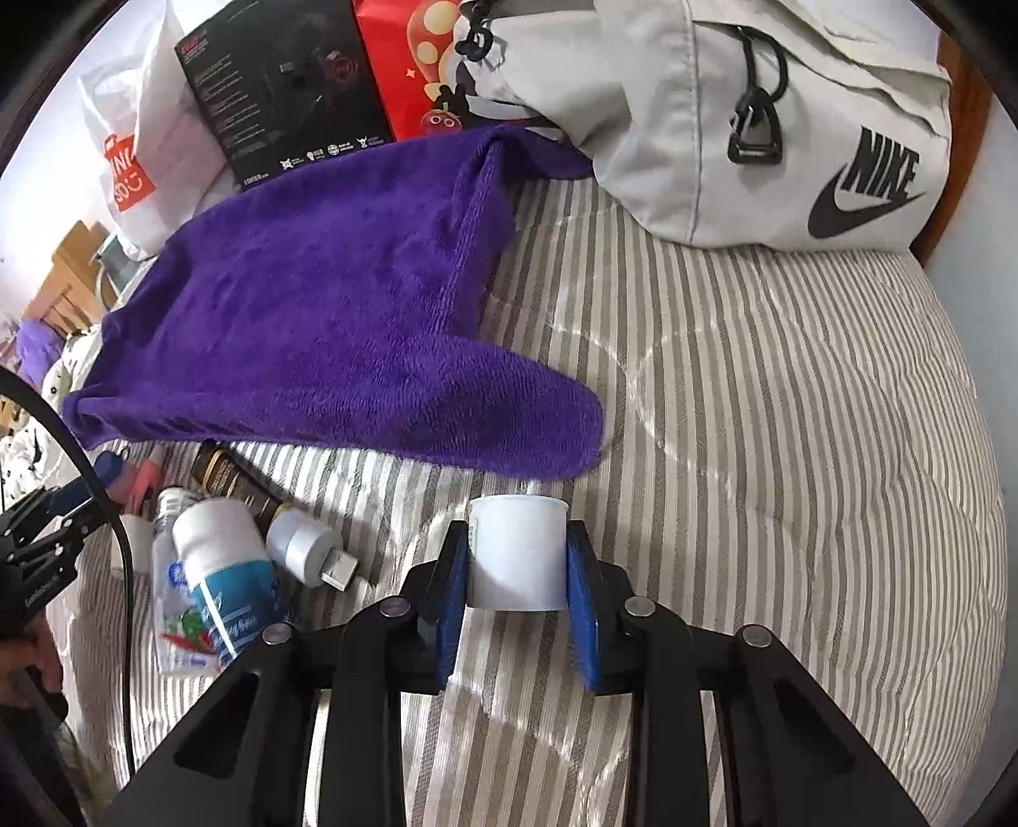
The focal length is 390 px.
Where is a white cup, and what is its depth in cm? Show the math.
Pixel: (517, 532)
Opposite edges: (516, 611), (519, 494)
Apparent span = √((519 - 516)² + (611 - 494)²) = 117 px
Physical span ≈ 3.0 cm
Depth = focal length · physical span / apparent span = 390 · 3.0 / 117 = 10.0 cm
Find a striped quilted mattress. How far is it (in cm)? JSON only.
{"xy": [796, 472], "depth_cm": 12.4}
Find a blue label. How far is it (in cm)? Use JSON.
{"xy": [238, 598], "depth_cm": 9.2}
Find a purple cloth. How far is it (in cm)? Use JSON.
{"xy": [312, 311], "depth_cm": 18.1}
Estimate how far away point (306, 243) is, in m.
0.215
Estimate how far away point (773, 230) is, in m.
0.145
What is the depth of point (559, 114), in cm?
14.2
